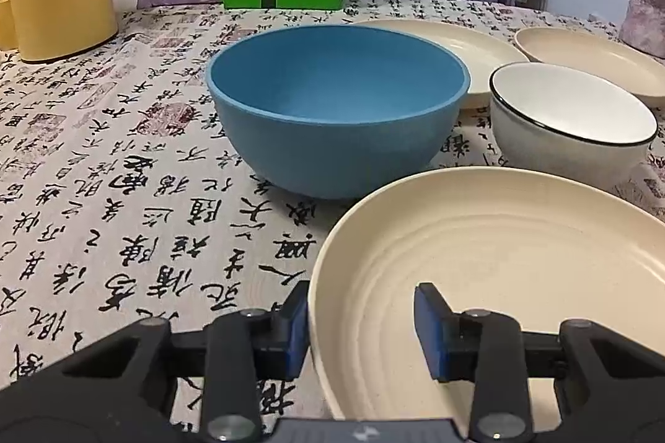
i wonder if the deep blue bowl at <361, 83> is wider than 60 mm
A) No
B) Yes
Answer:
B) Yes
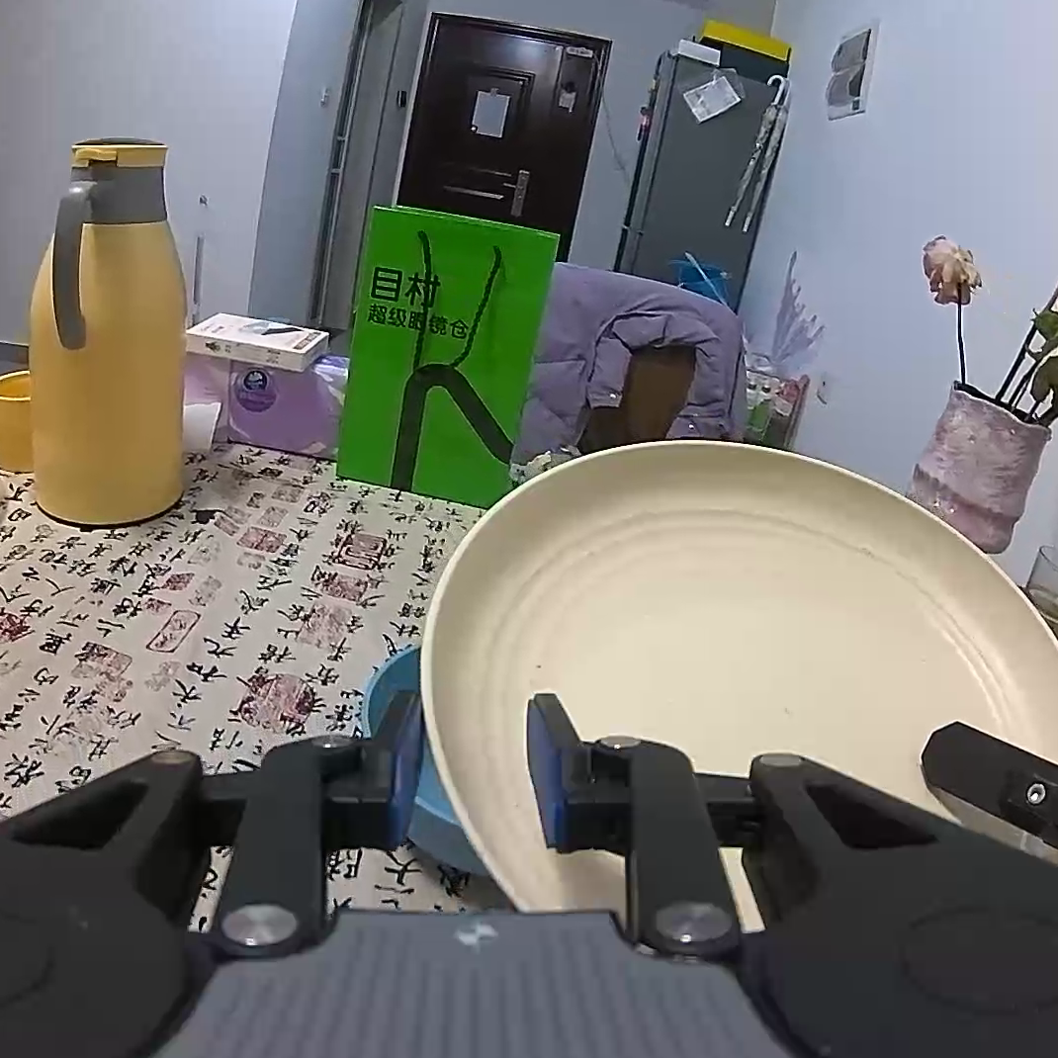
i wonder if the green paper bag at <452, 296> is wider than 81 mm
A) Yes
B) No
Answer:
A) Yes
